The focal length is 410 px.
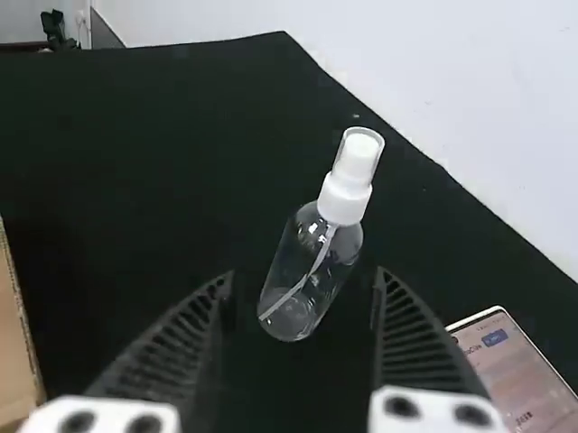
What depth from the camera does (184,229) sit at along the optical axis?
0.916 feet

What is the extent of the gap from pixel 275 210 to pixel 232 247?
0.158 feet

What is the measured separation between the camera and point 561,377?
276 millimetres

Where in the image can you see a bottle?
(312, 262)

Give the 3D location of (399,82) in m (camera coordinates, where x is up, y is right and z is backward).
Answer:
(0.146, 0.132, -0.469)

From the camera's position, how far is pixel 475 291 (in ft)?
1.030

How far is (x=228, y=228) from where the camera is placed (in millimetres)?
287

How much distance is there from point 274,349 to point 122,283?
0.101 metres

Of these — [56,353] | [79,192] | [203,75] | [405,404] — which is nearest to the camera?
[405,404]

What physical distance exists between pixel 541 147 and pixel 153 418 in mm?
422

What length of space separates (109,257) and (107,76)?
18.4 centimetres

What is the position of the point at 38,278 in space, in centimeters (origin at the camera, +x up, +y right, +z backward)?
(-4.0, -14.4, -24.3)

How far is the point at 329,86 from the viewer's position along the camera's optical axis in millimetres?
446

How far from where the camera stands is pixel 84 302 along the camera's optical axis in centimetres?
24.0

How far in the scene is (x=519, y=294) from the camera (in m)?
0.324

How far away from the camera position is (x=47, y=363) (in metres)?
0.214

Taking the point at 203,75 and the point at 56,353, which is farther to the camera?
the point at 203,75

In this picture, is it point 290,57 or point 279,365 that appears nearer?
point 279,365
